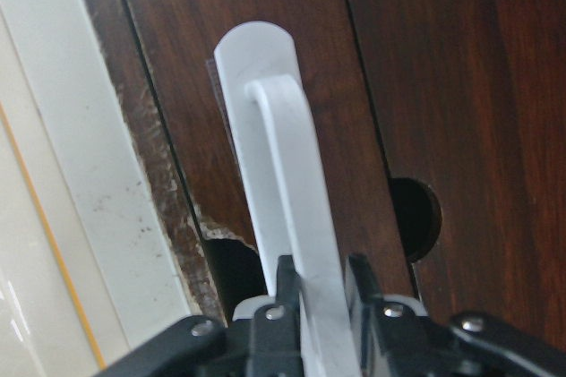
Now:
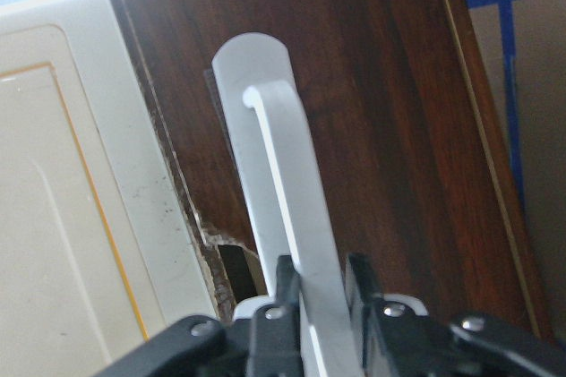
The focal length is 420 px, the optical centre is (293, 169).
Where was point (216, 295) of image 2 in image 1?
hidden
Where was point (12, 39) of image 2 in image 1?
out of view
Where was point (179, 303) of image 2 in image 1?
hidden
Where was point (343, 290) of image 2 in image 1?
moved
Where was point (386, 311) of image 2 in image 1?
on the gripper
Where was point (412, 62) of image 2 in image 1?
[499, 22]
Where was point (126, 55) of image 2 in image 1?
[80, 1]
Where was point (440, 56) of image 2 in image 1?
[538, 15]
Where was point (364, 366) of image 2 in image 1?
moved
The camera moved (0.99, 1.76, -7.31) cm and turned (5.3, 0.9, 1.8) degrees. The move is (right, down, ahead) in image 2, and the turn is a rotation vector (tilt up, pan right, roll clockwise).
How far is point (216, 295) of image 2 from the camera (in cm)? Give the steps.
Same point in image 1: hidden, so can't triangulate
Estimated depth ~ 23.4 cm
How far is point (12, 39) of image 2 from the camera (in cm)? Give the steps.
Same point in image 1: out of view, so can't triangulate
Estimated depth ~ 21.5 cm
